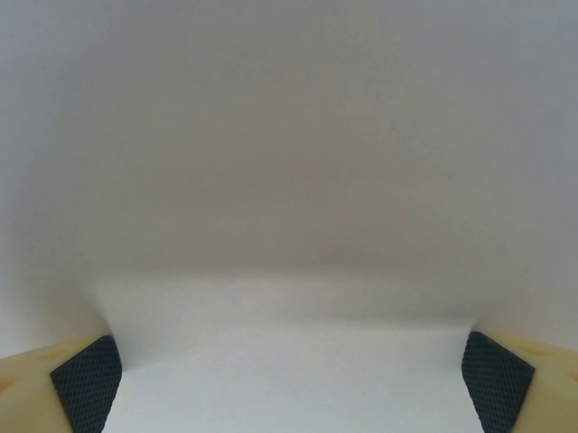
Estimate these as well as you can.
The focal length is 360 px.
Q: Nearer to camera: point [413, 150], or point [420, 385]?
A: point [413, 150]
Q: Need depth of point [46, 147] from the camera. I need it in cm.
A: 7.1
Q: Is the distance from the camera to point [207, 23] smaller than the distance from the camera to point [512, 295]? Reply YES or NO.
A: YES
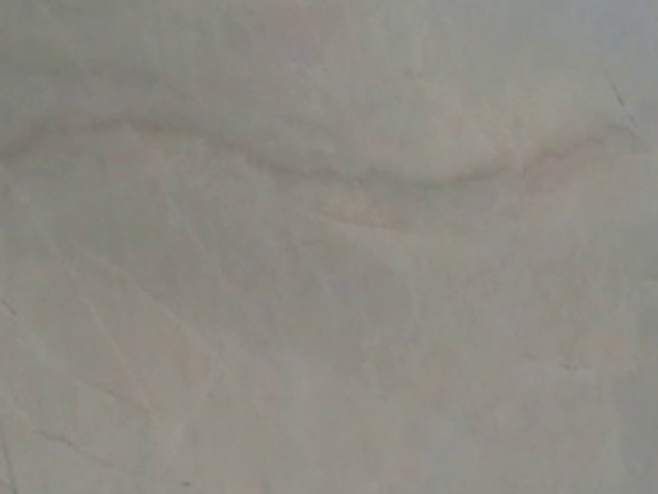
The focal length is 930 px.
Q: Nearer to camera: point [388, 269], or point [38, 243]?
A: point [38, 243]
Q: Need depth of point [106, 283] from the camera. I need it in cm.
A: 24.8
Q: Is the distance from the camera to point [551, 457] smaller than the distance from the camera to point [247, 443]? Reply YES or NO.
A: NO
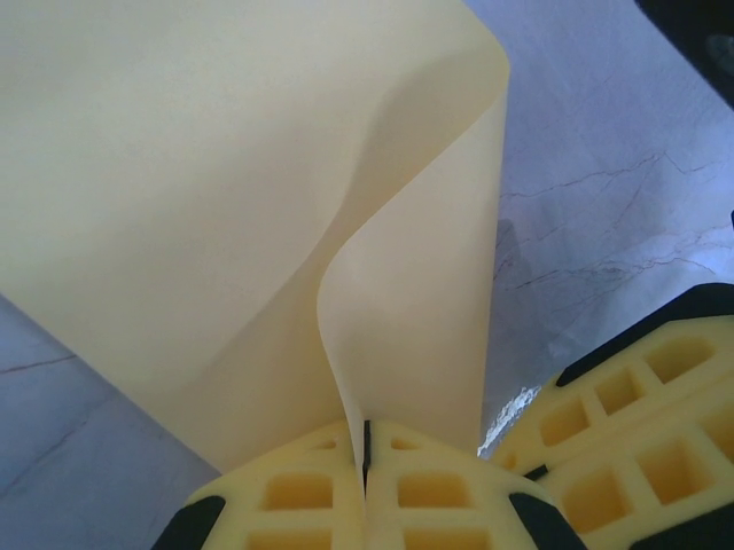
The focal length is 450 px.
Q: Nearer to camera: point [540, 343], or point [181, 435]?
A: point [181, 435]
Q: Need depth of point [695, 290] from the camera. I need it in cm.
A: 9.0
Q: Is the distance from the camera to point [610, 244] smaller than the distance from the camera to point [265, 328]? Reply YES or NO.
A: NO
